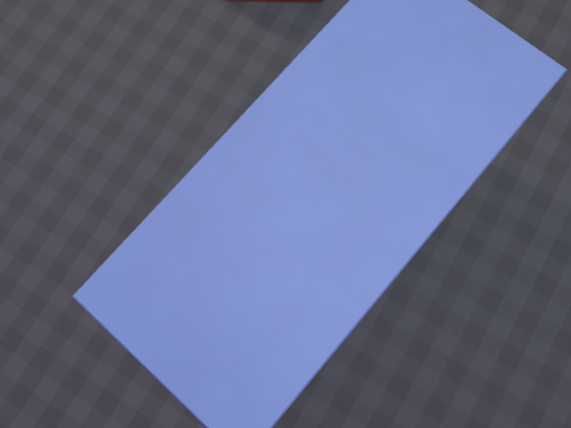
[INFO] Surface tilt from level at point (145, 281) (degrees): 0
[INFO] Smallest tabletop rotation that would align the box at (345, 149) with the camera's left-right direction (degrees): 49
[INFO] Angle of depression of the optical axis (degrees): 78
